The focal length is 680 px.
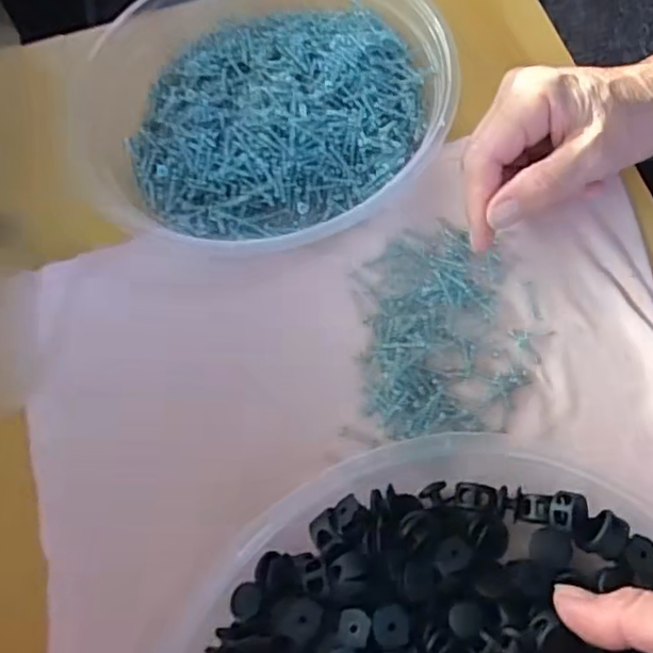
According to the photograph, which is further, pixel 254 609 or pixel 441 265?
pixel 441 265

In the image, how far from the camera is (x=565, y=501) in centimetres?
27.1

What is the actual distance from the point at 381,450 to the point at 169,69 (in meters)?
0.257

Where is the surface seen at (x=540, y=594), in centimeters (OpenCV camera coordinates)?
(8.4, 10.0, 26.7)

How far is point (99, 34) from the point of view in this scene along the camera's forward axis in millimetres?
409

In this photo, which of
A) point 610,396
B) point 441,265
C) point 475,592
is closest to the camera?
point 475,592

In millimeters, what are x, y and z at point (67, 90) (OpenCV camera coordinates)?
(-152, -146, 419)

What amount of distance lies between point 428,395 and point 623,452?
89mm

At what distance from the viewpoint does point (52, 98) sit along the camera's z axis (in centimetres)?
42.4

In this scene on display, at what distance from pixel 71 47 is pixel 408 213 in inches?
9.25

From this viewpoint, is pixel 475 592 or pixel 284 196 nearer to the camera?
pixel 475 592

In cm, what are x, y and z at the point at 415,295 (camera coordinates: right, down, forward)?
(4.6, -1.7, 33.1)

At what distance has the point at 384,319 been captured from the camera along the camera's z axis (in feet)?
1.088

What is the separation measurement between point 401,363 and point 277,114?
14.0 centimetres

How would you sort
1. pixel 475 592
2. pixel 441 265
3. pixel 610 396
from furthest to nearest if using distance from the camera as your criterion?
1. pixel 441 265
2. pixel 610 396
3. pixel 475 592

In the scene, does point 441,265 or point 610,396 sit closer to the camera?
point 610,396

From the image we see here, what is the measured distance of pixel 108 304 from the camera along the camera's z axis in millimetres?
361

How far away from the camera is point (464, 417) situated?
30.9cm

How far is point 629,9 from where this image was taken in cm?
100.9

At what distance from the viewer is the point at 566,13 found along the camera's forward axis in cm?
101.9

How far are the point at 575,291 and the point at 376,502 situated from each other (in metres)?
0.135

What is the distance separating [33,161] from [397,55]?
24.2cm

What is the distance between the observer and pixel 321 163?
1.140 ft
